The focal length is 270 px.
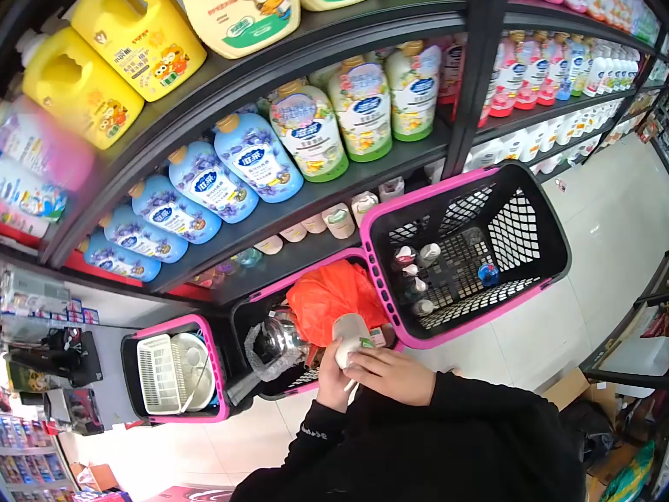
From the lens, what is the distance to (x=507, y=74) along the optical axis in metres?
0.379

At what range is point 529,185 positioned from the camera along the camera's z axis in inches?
23.99

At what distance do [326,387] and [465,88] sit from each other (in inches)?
22.30

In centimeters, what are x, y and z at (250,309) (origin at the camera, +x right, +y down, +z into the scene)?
(-30.2, 20.8, 90.5)

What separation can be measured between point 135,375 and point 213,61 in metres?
1.165

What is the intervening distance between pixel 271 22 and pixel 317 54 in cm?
7.2

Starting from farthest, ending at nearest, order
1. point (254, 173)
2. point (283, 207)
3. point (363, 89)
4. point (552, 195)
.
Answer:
point (552, 195)
point (283, 207)
point (254, 173)
point (363, 89)

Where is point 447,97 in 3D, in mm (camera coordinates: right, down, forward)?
(263, -355, 500)

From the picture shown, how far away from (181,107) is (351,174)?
383 millimetres

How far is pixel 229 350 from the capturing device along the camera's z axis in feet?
2.703

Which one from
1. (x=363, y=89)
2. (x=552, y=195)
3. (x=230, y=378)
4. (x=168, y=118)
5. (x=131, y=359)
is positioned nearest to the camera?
(x=168, y=118)

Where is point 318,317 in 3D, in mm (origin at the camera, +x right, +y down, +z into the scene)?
(-46, 195, 768)

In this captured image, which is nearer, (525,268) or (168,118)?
(168,118)

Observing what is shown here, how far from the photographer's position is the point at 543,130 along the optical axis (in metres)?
0.638

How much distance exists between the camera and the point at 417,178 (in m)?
0.846

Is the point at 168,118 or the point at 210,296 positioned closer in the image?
the point at 168,118

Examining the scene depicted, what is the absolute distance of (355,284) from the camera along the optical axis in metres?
0.772

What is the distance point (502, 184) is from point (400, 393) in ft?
2.298

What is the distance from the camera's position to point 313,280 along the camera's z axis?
0.810 metres

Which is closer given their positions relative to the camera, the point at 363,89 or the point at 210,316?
the point at 363,89

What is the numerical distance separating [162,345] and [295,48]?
111.5cm

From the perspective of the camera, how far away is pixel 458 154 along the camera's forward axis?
54.7 centimetres

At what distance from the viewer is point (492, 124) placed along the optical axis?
506 millimetres
